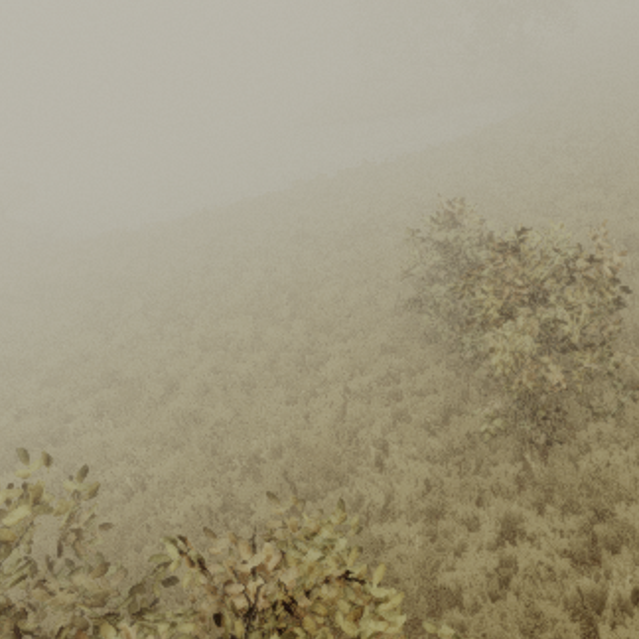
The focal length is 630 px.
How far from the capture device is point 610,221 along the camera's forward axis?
13.3m

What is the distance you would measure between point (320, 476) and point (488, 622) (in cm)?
306

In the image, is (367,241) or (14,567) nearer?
(14,567)

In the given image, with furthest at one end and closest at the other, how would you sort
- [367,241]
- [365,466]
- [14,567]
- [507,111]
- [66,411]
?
[507,111] → [367,241] → [66,411] → [365,466] → [14,567]

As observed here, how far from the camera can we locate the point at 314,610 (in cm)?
441

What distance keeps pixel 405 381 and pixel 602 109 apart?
62.3ft

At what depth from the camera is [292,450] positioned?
9402 mm

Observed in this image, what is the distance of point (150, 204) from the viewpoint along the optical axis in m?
34.3

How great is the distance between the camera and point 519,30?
33.6m

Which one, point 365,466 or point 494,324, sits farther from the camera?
point 365,466

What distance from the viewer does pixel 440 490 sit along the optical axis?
776 cm

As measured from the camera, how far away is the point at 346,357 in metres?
11.2

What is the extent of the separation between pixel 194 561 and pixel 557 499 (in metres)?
4.23

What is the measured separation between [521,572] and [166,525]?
457 cm

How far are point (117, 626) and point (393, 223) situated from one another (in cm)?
1535

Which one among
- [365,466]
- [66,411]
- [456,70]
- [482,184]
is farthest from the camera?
[456,70]

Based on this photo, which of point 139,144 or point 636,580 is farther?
point 139,144

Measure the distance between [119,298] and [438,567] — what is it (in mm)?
12816

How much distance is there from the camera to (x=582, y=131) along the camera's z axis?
21.0 m

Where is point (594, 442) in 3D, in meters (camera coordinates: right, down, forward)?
(3.39, 1.46, 7.79)
